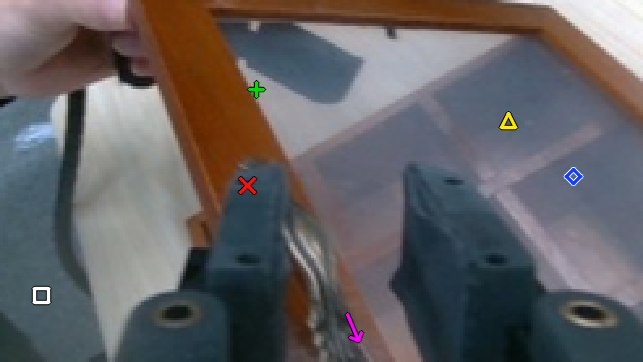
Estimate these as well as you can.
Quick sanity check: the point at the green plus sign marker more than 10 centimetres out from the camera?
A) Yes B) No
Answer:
A
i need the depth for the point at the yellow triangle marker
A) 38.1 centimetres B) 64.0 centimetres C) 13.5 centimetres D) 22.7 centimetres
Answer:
D
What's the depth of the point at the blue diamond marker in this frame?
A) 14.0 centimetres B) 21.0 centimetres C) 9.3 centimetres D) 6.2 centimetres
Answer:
B
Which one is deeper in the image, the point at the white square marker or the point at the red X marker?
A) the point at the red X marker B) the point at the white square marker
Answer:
B
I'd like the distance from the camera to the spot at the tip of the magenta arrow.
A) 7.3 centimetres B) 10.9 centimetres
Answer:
B
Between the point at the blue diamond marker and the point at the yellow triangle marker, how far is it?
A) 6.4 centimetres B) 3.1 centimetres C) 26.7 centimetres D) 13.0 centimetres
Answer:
B
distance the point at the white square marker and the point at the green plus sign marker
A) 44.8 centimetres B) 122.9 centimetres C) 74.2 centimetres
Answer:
B
